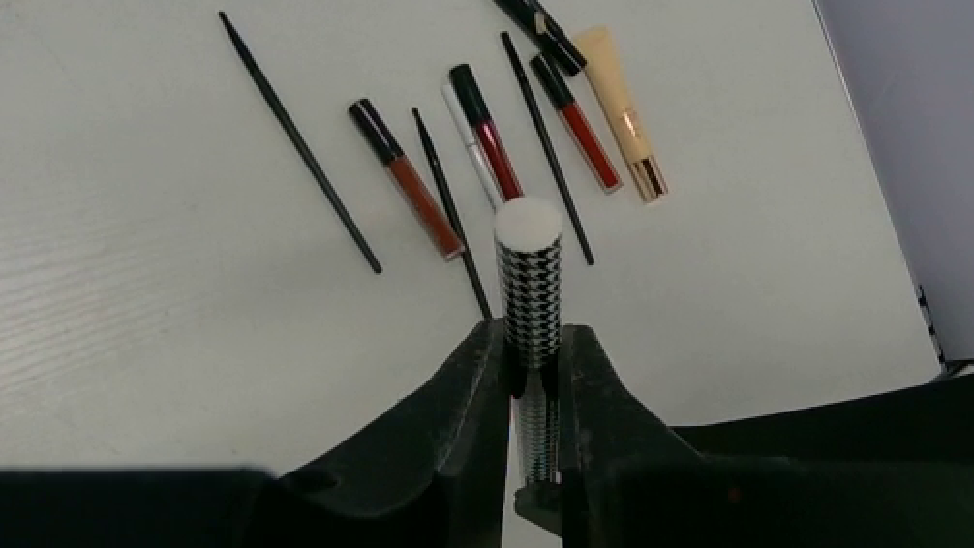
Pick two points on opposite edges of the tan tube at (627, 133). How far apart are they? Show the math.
True span ≈ 12.6 cm
Endpoints: (589, 29), (652, 200)
Span in the image = √((652 − 589)² + (200 − 29)²) = 182 px
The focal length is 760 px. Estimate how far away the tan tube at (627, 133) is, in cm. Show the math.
Distance = focal length × true span / span in the image = 760 × 12.6 / 182 = 52.6 cm
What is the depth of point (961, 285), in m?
0.72
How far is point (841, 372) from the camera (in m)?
0.62
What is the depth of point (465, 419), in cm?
9.5
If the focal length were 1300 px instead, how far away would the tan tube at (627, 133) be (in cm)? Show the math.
Distance = focal length × true span / span in the image = 1300 × 12.6 / 182 = 90.0 cm
